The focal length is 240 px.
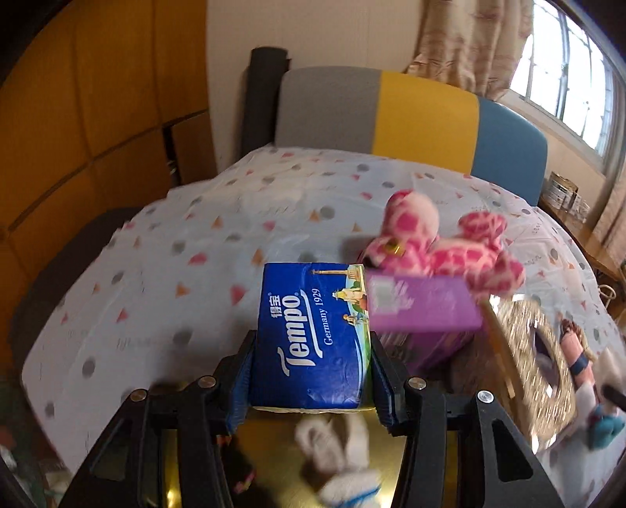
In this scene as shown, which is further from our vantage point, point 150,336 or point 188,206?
point 188,206

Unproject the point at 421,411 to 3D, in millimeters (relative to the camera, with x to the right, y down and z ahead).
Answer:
(35, 44, 61)

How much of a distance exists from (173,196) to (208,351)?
0.48 m

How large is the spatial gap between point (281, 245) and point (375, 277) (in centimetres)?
21.1

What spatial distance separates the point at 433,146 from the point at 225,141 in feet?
3.55

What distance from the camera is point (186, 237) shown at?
39.9 centimetres

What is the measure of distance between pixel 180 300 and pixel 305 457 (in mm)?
260

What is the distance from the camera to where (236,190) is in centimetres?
51.3

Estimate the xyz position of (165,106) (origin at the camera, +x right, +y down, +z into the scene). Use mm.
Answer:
(-636, -725, 715)

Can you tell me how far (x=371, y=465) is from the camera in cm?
17.0

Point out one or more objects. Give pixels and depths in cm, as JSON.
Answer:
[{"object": "purple tissue pack", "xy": [423, 309], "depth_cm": 17.9}, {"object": "blue Tempo tissue pack", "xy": [313, 332], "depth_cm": 10.3}, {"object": "pink spotted plush", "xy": [442, 246], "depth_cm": 28.0}]

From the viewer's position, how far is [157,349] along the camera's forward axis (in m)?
0.25

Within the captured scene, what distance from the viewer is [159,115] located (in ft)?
2.31

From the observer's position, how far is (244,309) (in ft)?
0.98

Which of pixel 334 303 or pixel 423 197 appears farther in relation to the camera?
pixel 423 197

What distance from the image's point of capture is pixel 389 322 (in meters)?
0.17

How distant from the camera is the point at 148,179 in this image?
2.567 feet

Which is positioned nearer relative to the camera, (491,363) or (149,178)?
(491,363)
